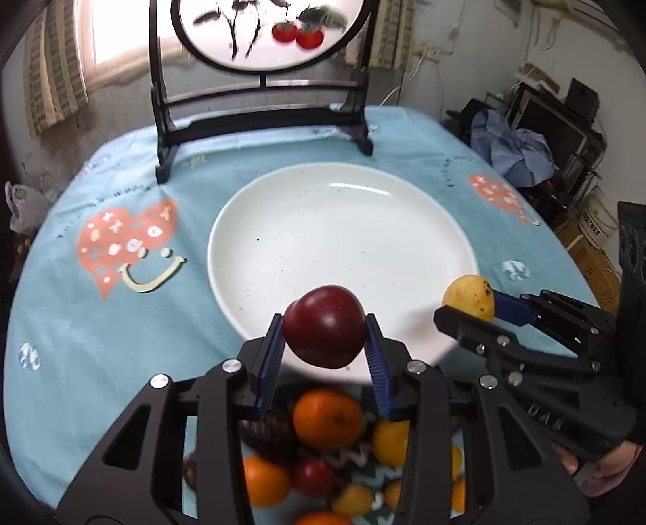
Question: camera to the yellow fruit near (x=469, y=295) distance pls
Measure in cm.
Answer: Somewhere near 12.8 centimeters.

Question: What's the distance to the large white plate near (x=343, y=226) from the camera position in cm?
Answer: I'd estimate 26.9 centimeters.

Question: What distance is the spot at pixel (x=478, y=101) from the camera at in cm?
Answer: About 86.7 centimeters.

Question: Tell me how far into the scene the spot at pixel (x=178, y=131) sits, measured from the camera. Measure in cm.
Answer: 31.9 centimeters from the camera.

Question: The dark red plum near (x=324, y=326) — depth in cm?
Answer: Approximately 9.7 centimeters.

